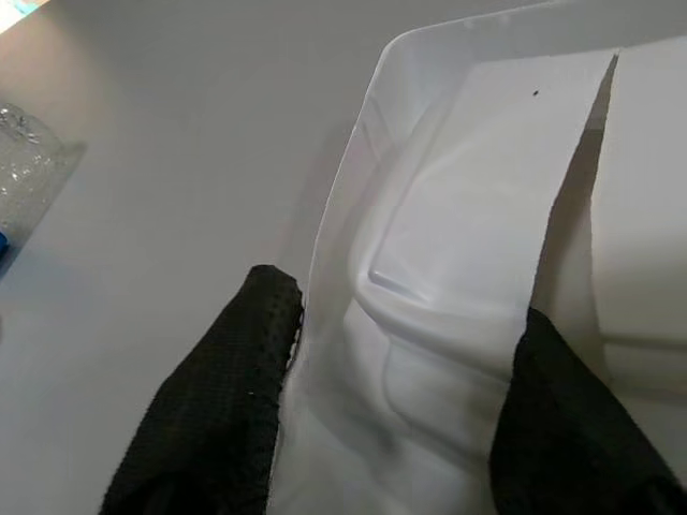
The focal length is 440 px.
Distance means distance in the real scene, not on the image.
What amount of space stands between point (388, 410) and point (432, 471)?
0.01 metres

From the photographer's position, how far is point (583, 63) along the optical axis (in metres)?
0.10

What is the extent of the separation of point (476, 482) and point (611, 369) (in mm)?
30

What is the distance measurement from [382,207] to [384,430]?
50mm

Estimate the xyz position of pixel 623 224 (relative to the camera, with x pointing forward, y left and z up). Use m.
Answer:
(0.076, -0.051, 0.005)

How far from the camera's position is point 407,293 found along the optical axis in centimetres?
8.4

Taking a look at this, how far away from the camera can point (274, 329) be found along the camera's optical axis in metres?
0.08

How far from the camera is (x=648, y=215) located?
76 millimetres

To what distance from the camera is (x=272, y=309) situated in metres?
0.08

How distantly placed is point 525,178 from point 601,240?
2.0cm

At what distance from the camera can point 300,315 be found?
83 mm

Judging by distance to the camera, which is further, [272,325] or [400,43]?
[400,43]

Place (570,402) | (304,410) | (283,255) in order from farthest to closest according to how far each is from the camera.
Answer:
(283,255), (304,410), (570,402)

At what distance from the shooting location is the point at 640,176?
0.08m

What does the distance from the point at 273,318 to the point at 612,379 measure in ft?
0.20

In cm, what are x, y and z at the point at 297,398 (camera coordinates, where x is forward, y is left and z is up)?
(8.9, 0.8, -3.0)

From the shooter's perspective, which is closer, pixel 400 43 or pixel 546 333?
pixel 546 333

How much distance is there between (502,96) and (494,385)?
7.2 cm

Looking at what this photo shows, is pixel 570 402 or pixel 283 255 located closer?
pixel 570 402

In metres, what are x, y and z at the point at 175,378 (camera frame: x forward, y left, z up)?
(0.067, 0.025, -0.019)

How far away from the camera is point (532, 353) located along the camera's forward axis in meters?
0.07

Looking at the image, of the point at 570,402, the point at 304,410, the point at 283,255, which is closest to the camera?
the point at 570,402

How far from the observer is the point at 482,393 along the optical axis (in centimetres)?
7.3
